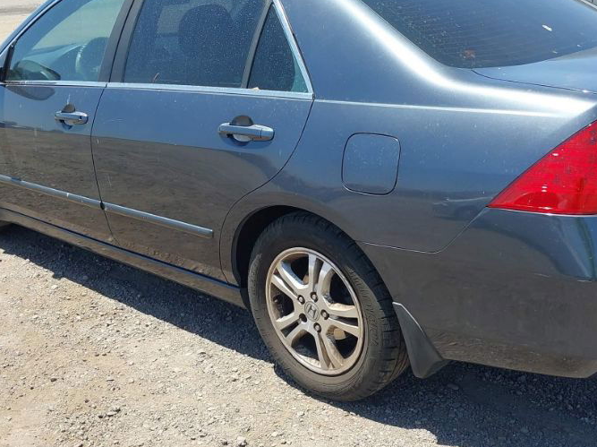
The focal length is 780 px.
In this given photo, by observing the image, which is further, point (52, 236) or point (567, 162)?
point (52, 236)

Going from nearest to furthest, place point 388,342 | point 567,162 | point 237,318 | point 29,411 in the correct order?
point 567,162, point 388,342, point 29,411, point 237,318

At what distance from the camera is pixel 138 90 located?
3.46m

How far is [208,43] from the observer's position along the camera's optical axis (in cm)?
324

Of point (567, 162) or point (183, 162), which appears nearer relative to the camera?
point (567, 162)

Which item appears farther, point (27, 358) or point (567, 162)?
point (27, 358)

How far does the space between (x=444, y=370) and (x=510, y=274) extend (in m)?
0.98

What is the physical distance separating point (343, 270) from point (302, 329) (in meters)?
0.39

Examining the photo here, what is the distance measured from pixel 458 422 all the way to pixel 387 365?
36 centimetres

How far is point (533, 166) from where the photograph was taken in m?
2.19

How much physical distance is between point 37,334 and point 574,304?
2.64 metres

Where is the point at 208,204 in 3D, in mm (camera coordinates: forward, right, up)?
(3147, -360, 75)

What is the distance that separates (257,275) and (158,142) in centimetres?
71

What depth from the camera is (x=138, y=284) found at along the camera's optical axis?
14.2 ft

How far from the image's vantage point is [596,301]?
2154mm

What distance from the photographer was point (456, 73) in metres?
2.46

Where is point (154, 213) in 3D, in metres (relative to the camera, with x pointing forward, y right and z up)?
(3.45, -0.63, 0.04)

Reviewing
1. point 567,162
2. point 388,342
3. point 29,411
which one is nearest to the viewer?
point 567,162

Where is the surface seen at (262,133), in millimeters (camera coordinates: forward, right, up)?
(2861, -129, 331)

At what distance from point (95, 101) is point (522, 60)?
199 cm

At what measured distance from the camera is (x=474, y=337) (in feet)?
7.99

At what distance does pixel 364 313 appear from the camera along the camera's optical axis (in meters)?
2.71

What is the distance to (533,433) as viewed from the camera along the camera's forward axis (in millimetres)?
2704
